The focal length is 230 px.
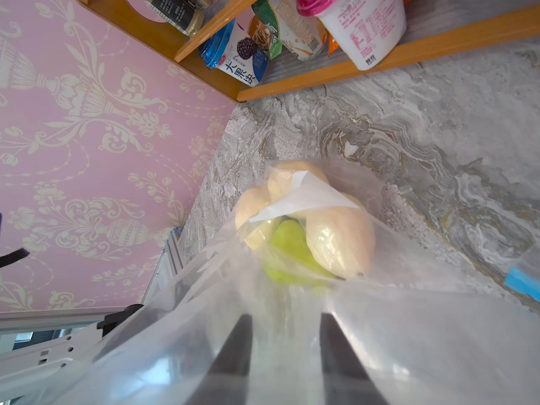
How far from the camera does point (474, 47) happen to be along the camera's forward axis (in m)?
0.190

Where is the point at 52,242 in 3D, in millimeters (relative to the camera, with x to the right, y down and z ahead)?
(-511, 88, 573)

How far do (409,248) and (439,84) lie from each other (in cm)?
16.0

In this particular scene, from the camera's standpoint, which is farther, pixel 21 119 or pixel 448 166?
pixel 21 119

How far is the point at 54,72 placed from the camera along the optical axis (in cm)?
44.9

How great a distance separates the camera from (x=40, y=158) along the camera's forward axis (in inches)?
19.46

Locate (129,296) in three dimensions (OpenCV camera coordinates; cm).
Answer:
(-43.4, 27.2, 73.9)

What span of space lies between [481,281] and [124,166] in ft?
2.212

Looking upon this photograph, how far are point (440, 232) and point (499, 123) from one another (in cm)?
9.8

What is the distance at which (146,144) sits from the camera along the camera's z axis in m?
0.577

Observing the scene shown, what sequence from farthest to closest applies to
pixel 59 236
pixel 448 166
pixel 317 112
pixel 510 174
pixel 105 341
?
pixel 59 236, pixel 105 341, pixel 317 112, pixel 448 166, pixel 510 174

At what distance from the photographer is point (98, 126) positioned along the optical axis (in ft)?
1.694

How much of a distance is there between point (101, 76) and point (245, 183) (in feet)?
1.185

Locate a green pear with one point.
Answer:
[289, 242]

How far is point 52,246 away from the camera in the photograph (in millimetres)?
577

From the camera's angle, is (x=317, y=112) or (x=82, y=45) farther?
(x=82, y=45)

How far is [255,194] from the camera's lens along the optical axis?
11.65 inches

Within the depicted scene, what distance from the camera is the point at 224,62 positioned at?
411 millimetres
